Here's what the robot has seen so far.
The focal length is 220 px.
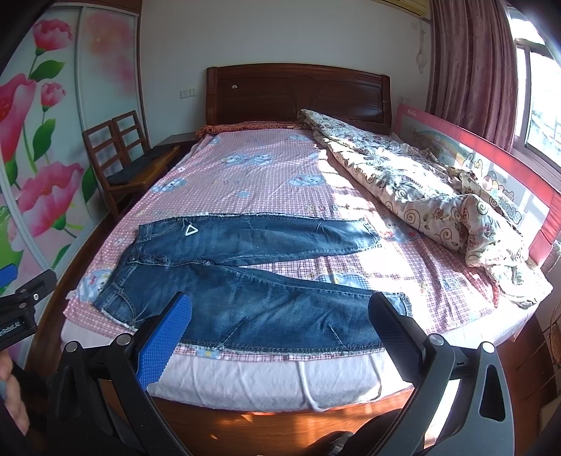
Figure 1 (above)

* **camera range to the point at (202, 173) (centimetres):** 102.1
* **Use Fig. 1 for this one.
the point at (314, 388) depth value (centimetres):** 33.1
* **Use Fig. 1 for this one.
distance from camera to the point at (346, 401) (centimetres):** 33.5
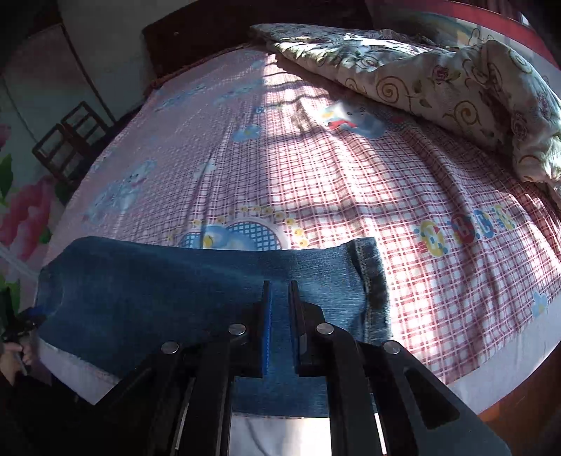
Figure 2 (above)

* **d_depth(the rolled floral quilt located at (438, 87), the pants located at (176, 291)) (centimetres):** 4.1
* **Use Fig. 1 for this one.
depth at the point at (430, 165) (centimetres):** 110.0
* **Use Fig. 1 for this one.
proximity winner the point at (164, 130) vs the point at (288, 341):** point at (288, 341)
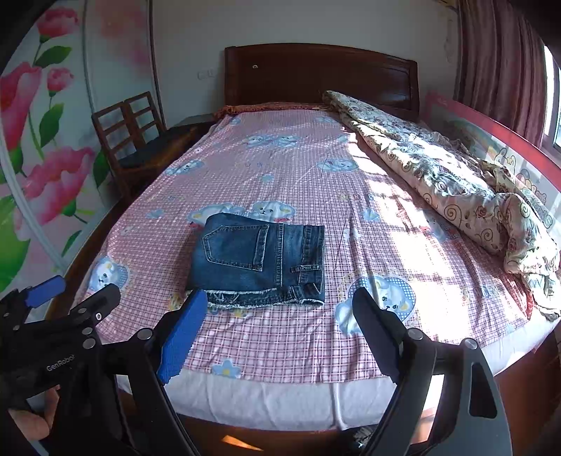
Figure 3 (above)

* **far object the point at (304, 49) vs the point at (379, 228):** point at (304, 49)
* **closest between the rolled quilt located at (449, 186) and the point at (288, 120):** rolled quilt located at (449, 186)
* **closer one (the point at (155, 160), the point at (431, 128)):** point at (155, 160)
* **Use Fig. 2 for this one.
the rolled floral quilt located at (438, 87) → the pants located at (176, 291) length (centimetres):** 43.8
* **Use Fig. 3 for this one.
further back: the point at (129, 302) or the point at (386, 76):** point at (386, 76)
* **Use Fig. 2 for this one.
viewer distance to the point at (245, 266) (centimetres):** 20.8
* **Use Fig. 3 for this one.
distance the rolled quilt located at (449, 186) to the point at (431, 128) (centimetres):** 135.0
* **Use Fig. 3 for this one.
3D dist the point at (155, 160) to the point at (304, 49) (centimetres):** 152.5
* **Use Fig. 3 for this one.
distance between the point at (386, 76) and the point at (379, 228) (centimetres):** 182.3
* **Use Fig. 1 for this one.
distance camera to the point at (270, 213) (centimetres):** 74.0
